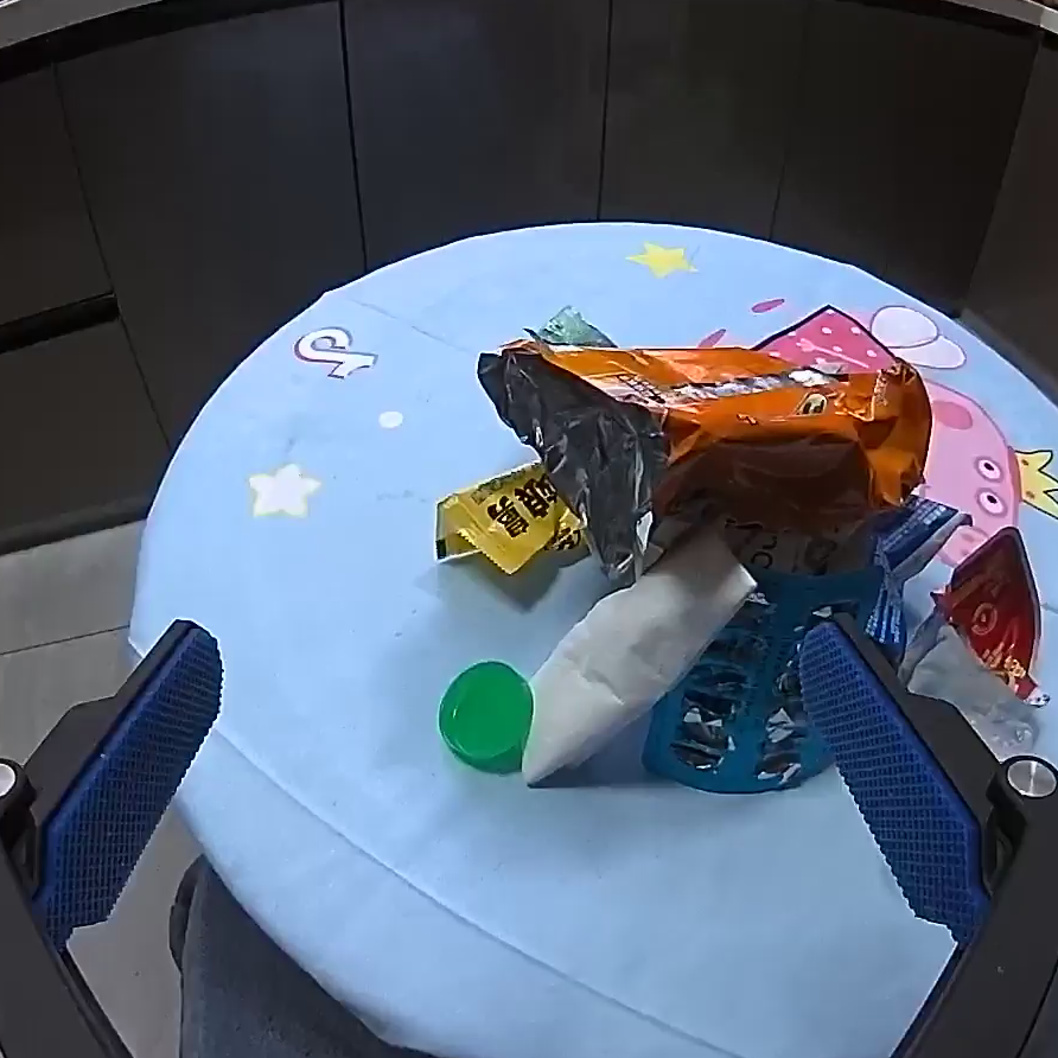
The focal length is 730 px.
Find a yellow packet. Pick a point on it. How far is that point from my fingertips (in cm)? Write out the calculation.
Where the fingertips would meet: at (516, 622), depth ≈ 13.1 cm
Yellow packet: at (507, 524), depth ≈ 30.7 cm
Forward = object depth - fingertip depth = 30.7 - 13.1 = 17.6 cm
Right of the fingertips ≈ -0.4 cm
Down from the fingertips ≈ 0.4 cm
Straight-line distance = √(forward² + right² + down²) = √(17.6² + (-0.4)² + 0.4²) = 17.6 cm
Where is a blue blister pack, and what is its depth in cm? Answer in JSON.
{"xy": [732, 702], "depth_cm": 22.4}
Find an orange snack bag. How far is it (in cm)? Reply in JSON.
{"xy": [773, 441], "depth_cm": 18.3}
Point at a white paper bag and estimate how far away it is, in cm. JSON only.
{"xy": [631, 643], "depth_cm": 22.0}
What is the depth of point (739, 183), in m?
1.07
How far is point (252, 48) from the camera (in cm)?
70.6
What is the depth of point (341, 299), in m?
0.48
